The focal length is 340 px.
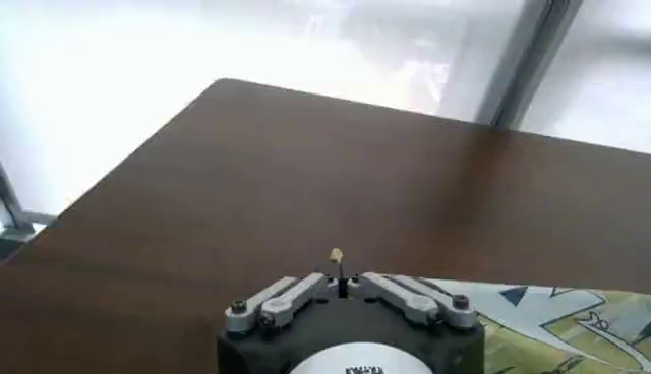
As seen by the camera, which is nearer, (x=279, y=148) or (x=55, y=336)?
(x=55, y=336)

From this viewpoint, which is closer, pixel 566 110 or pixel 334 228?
pixel 334 228

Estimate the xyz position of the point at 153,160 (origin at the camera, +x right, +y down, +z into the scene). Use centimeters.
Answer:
(-17.7, -2.8, 34.7)

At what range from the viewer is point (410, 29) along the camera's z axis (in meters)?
0.62

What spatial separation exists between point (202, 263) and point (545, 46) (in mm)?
702

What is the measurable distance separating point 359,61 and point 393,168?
0.35m

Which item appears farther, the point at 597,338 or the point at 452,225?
the point at 452,225

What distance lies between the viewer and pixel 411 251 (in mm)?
279

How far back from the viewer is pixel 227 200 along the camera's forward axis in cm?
30.7

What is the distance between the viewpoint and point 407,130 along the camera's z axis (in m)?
0.47

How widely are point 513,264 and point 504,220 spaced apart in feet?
0.20

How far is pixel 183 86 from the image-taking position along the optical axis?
0.71m

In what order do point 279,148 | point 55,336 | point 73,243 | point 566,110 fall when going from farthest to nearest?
point 566,110, point 279,148, point 73,243, point 55,336

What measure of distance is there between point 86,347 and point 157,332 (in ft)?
0.12

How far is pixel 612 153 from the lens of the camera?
1.554 ft

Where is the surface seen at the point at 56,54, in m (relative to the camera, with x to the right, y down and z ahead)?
(-0.560, -0.279, 0.699)

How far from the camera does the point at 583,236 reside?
0.32 metres

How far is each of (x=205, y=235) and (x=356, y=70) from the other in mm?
508

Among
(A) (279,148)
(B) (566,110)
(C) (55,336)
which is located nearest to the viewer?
(C) (55,336)

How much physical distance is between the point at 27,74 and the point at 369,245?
872mm

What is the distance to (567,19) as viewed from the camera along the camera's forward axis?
59.8cm

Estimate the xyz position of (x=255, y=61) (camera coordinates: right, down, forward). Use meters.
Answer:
(-0.135, -0.253, 0.671)

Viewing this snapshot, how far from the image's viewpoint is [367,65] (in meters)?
0.66
